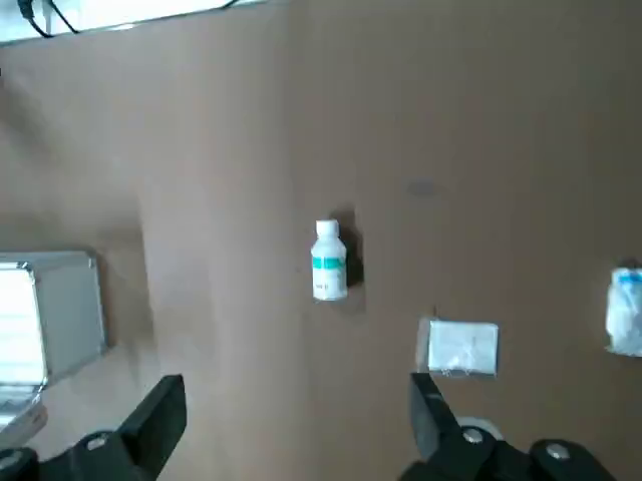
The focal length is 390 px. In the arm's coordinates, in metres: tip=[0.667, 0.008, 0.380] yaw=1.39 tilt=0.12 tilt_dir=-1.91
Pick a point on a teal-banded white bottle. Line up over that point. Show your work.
Teal-banded white bottle: pixel (328, 266)
Going straight down, the gripper lands at: (350, 255)
Error right in the image ≈ -0.025 m
Error up in the image ≈ -0.009 m
Image right, in the arm's axes = (cos(yaw), sin(yaw)) = (cos(1.39), sin(1.39)) = (0.180, 0.984)
Image up, in the arm's axes = (-sin(yaw), cos(yaw)) = (-0.984, 0.180)
Move = error right × image right + error up × image up = -0.025 × (0.180, 0.984) + (-0.009) × (-0.984, 0.180) = (0.004, -0.026) m
New position = tip + move = (0.667, 0.008) + (0.004, -0.026) = (0.671, -0.018) m
Distance to move = √(0.004² + (-0.026)²) = 0.026 m
Already lined up (within 0.02 m)? 0.026 ≥ 0.02, so no
